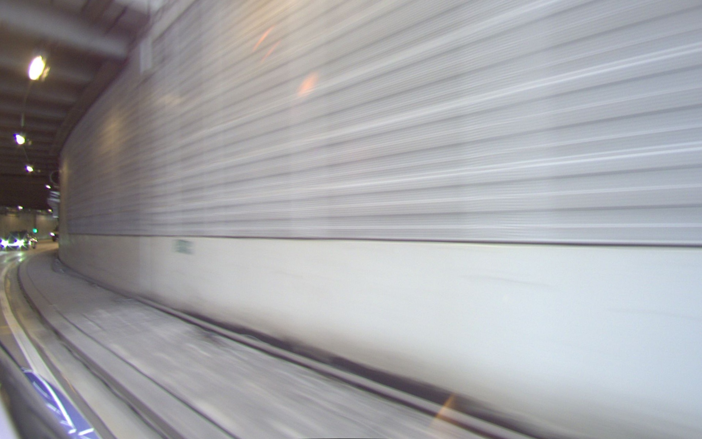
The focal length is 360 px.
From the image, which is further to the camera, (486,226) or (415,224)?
(415,224)

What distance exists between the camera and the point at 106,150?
911 centimetres

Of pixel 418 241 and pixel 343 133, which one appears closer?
pixel 418 241

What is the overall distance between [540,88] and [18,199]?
165 ft

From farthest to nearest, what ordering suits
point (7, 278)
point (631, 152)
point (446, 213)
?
point (7, 278)
point (446, 213)
point (631, 152)

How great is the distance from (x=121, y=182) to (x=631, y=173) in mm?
9029

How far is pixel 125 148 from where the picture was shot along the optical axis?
8.06m

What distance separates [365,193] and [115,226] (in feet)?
24.7

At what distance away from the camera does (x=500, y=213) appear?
8.21ft

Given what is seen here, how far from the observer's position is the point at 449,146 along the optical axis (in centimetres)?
276

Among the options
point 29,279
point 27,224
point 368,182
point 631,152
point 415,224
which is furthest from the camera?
point 27,224

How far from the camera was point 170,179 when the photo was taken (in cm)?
622

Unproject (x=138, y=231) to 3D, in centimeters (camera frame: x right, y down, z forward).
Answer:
(-422, 25, 743)

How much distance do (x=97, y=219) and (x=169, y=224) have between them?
5.04m

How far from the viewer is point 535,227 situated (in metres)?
2.36

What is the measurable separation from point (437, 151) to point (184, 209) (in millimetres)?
4486

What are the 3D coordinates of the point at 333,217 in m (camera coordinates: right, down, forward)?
(-0.12, -0.01, 3.58)

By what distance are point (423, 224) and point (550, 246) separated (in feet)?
2.98

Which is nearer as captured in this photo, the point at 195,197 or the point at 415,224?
the point at 415,224

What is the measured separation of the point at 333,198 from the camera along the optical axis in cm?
355

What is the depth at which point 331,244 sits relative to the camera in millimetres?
3578

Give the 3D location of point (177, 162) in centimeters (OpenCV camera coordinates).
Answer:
(-274, -89, 596)

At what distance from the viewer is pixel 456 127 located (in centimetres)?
272
